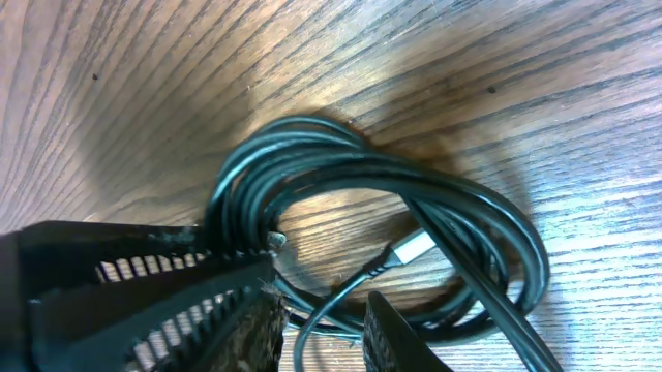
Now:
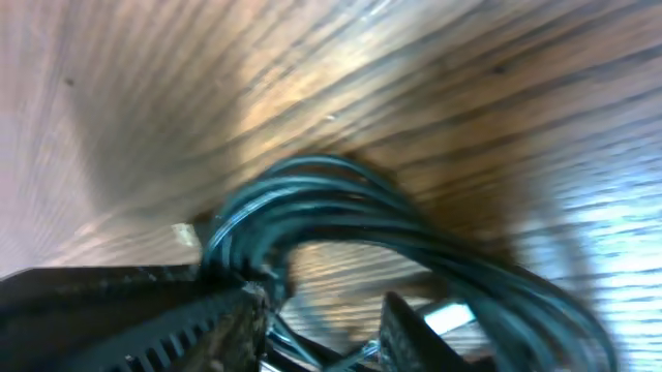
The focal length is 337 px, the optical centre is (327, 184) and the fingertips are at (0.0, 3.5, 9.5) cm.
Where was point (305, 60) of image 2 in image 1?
[332, 73]
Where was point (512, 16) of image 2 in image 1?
[503, 50]
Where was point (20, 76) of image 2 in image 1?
[41, 70]
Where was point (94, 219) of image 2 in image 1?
[104, 209]
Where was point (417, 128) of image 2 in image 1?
[424, 133]
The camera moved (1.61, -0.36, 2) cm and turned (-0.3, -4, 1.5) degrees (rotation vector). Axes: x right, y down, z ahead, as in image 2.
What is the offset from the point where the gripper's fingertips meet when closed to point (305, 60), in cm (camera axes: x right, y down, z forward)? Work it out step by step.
Match in image 1: (332, 73)
Lens distortion: small
With the camera's turn undone = (332, 73) rotated by (0.3, 4, -1.5) degrees = (353, 70)
Shift in x = 353 − 305 = 48 px
Pixels from centre = 353 − 327 = 26 px
Depth = (focal length × move right − pixels from centre × move ahead) / shift = (337 × 1.61 − 26 × 2) / 48 = (542.57 − 52) / 48 = 490.57 / 48 = 10.2 cm
Right of the camera = (x − centre x) × depth / focal length = (305 − 327) × 10.2 / 337 = -0.7 cm
Down from the camera = (y − centre y) × depth / focal length = (60 − 184) × 10.2 / 337 = -3.8 cm
Offset = (right, down, depth) − fingertips = (-0.7, -3.8, 10.2) − (0.0, 3.5, 9.5) = (-0.7, -7.3, 0.7) cm
Between the fingers? no
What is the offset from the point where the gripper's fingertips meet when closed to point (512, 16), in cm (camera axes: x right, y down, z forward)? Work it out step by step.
Match in image 1: (503, 50)
Lens distortion: small
With the camera's turn undone = (503, 50) rotated by (0.3, 4, -1.5) degrees = (531, 37)
Shift in y = 37 − 16 = 21 px
Pixels from centre = 37 − 184 = -147 px
Depth = (focal length × move down − pixels from centre × move ahead) / shift = (337 × (-0.36) − (-147) × 2) / 21 = (-121.32 − (-294)) / 21 = 172.68 / 21 = 8.2 cm
Right of the camera = (x − centre x) × depth / focal length = (512 − 327) × 8.2 / 337 = 4.5 cm
Down from the camera = (y − centre y) × depth / focal length = (16 − 184) × 8.2 / 337 = -4.1 cm
Offset = (right, down, depth) − fingertips = (4.5, -4.1, 8.2) − (0.0, 3.5, 9.5) = (4.5, -7.6, -1.3) cm
Between the fingers? no
